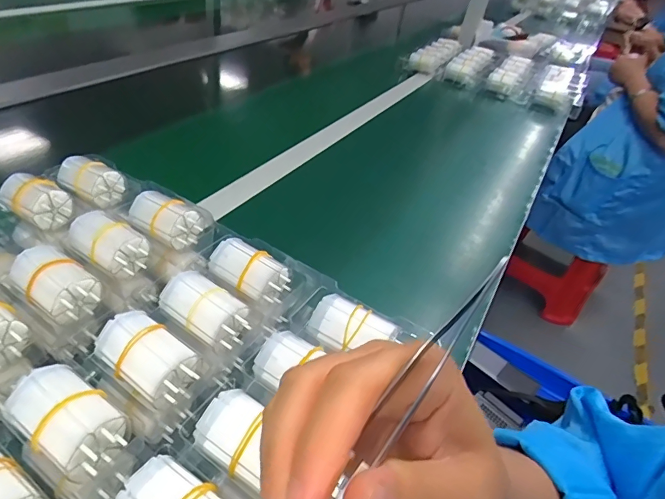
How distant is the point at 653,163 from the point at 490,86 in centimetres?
62.2

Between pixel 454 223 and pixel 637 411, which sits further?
pixel 454 223

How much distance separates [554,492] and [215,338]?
0.687 feet

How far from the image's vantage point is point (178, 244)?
355 millimetres

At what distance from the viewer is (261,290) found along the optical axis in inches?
12.44

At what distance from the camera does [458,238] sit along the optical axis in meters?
0.938

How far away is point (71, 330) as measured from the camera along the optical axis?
1.000 feet

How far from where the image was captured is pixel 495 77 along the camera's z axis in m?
1.008

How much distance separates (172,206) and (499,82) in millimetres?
891

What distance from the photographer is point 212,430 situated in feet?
0.744

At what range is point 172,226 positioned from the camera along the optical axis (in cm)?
34.8

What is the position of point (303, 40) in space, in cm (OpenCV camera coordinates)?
(-13.6, -93.5, 192.3)

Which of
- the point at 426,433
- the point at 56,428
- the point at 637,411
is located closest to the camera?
the point at 426,433

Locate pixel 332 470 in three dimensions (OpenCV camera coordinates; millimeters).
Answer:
(0, 64, 125)

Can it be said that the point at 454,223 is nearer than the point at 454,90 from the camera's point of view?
Yes

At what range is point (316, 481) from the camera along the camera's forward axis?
12.2 centimetres

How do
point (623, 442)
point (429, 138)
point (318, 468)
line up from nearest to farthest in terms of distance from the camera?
point (318, 468) → point (623, 442) → point (429, 138)

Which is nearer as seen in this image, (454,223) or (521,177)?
(521,177)

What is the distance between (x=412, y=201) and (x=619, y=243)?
887mm

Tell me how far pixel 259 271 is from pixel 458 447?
0.197m

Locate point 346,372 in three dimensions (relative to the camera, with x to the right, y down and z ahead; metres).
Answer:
(0.004, 0.040, 0.141)

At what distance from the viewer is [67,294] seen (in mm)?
276

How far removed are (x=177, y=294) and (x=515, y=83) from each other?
100.2 centimetres
